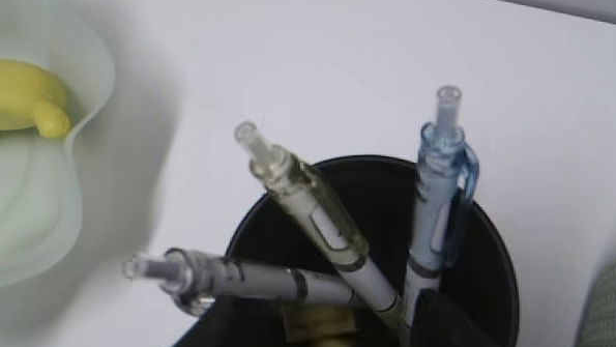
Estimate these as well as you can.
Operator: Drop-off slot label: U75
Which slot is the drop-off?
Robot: Slot U75
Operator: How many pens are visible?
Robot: There are three pens.
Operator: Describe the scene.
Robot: Three pens with clear push buttons lean out of a round black holder on a white surface. A pale, translucent dish with a yellow object in it is at the left, and part of a grey textured item shows at the right edge. Dark shapes, possibly gripper fingers, are at the bottom.
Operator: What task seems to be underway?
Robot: Handling pens in a holder
Operator: Tell the distance of the fingers tips to the spot near x=326, y=344.
Robot: Roughly 68 mm
